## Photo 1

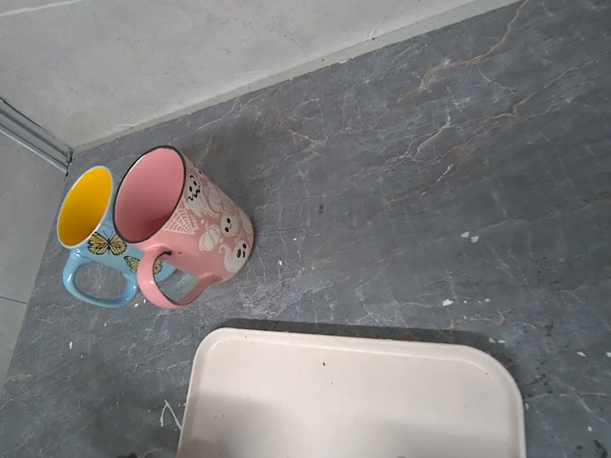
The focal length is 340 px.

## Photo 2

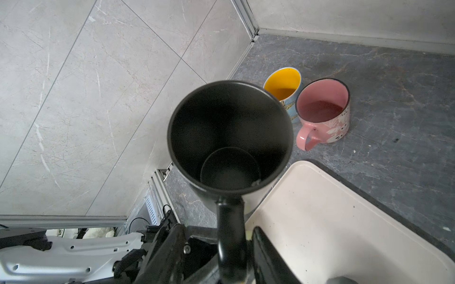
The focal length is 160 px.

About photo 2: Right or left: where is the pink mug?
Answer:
Right.
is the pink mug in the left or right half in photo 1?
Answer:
Left.
